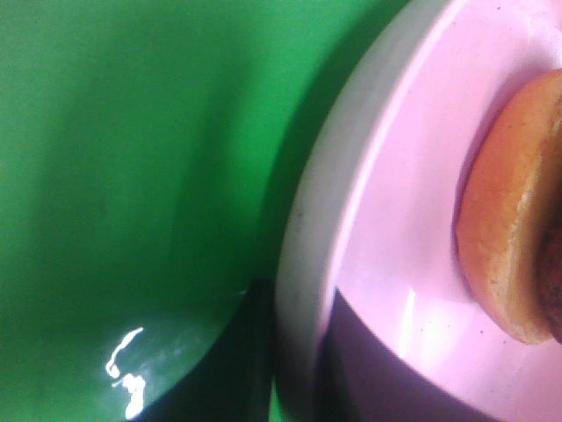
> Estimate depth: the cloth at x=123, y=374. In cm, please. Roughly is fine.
11
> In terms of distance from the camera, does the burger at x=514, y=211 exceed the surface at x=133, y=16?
Yes
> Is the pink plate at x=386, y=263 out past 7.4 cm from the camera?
Yes
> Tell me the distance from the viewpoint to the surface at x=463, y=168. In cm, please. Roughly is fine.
14
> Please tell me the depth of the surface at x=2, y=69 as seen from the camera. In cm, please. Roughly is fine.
8
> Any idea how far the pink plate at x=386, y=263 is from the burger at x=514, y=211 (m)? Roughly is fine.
0.04
